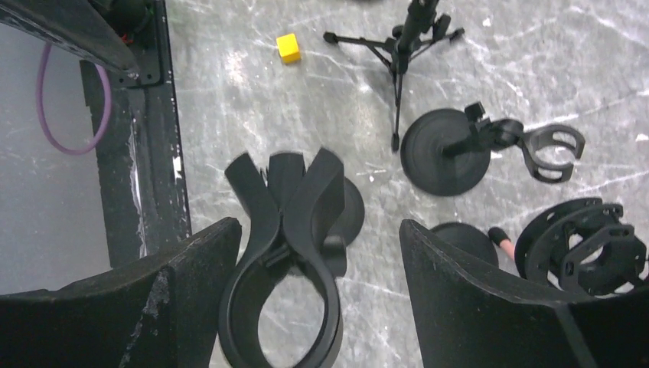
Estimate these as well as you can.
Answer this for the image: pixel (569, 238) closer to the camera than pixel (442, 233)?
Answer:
yes
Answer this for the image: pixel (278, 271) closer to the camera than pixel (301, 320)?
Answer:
yes
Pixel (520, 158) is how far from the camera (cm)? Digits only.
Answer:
44
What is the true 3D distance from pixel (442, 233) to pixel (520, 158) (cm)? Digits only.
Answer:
15
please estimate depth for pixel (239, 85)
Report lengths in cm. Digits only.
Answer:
46
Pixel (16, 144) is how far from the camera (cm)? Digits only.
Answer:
47
